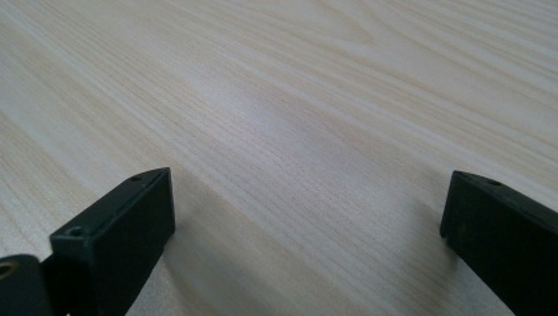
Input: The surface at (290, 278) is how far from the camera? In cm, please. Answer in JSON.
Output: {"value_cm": 9.1}
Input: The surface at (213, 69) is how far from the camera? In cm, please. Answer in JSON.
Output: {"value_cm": 13.2}
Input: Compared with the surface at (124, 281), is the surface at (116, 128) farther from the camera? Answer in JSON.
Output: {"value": true}
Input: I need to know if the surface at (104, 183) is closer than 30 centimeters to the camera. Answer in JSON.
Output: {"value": true}
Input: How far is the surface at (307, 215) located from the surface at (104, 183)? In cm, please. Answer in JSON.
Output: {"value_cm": 7.6}
